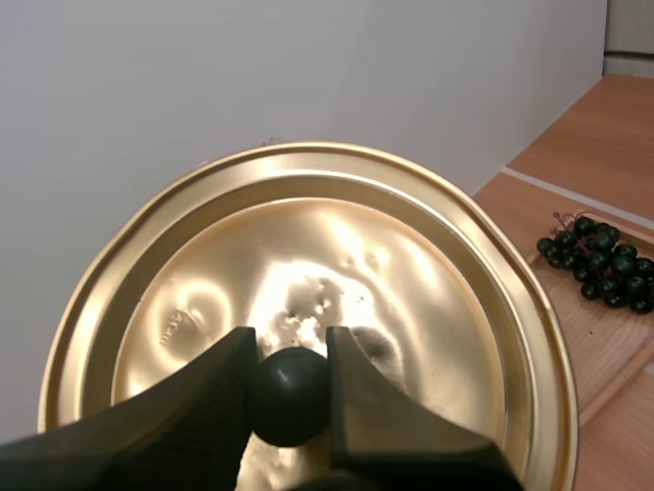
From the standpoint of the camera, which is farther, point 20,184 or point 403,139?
point 403,139

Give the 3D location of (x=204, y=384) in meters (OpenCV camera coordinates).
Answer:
(-0.027, 0.030, 0.083)

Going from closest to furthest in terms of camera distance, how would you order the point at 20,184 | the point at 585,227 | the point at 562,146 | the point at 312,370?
the point at 312,370 → the point at 20,184 → the point at 585,227 → the point at 562,146

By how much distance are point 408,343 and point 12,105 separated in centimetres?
31.7

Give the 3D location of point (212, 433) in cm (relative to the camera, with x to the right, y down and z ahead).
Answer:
(-2.6, 4.2, 8.5)

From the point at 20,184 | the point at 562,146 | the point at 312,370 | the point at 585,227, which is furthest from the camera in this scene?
the point at 562,146

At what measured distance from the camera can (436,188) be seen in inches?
5.40

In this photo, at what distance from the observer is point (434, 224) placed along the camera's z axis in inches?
5.41

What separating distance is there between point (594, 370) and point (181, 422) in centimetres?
46.1

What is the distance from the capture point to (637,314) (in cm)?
42.2

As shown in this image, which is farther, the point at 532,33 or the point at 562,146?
the point at 562,146

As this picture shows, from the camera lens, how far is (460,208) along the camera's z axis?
13.5 cm

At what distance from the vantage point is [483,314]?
134mm

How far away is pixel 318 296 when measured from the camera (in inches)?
5.49

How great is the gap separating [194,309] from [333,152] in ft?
0.24

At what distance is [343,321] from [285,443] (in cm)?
4.3

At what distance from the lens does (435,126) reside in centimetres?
52.0

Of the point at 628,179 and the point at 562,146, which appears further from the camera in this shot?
the point at 562,146

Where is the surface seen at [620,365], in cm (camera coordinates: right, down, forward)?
(29.2, 12.7, 40.0)

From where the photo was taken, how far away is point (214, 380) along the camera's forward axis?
0.285 ft

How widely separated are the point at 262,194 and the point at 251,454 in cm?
8.7

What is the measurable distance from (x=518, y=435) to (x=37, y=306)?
0.40 m

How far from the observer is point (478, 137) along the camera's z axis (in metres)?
0.58
